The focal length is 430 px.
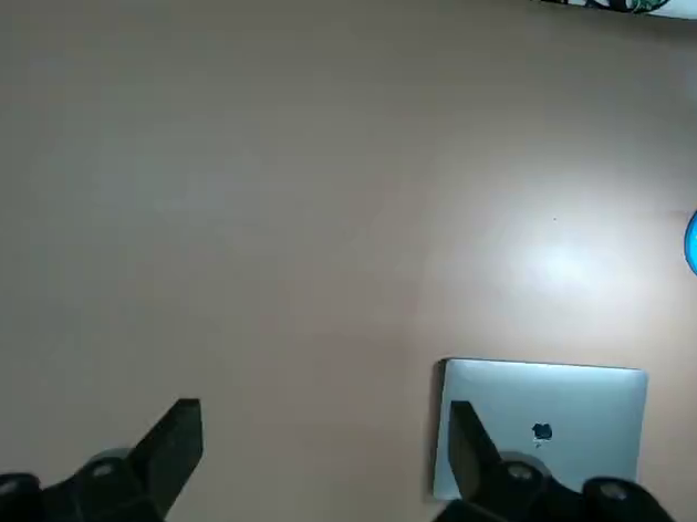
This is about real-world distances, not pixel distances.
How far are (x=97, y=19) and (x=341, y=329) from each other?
0.526 meters

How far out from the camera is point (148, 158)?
58.0 centimetres

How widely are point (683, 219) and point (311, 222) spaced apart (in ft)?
1.760

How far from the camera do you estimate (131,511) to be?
0.076 metres

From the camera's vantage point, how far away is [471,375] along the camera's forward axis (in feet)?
1.978

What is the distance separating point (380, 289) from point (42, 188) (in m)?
0.477

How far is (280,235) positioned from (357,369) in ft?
0.716

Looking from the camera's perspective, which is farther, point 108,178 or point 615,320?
point 615,320

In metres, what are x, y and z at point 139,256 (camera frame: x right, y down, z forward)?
(-0.285, -0.007, 0.585)

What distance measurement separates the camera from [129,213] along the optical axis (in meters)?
0.582

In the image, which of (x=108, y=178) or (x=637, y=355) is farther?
(x=637, y=355)

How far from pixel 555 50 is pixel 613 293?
1.165 ft

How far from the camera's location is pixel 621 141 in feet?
1.988

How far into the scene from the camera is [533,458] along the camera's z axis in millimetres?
613

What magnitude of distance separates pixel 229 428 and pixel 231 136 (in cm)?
40.6

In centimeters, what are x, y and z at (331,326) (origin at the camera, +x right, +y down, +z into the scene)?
(-2.4, 9.2, 60.1)

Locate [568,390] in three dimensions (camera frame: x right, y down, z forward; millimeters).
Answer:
(316, 188, 610)

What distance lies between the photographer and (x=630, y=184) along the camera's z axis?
0.610 metres

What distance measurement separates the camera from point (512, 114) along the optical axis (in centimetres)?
59.8

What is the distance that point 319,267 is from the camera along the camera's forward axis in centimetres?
59.7
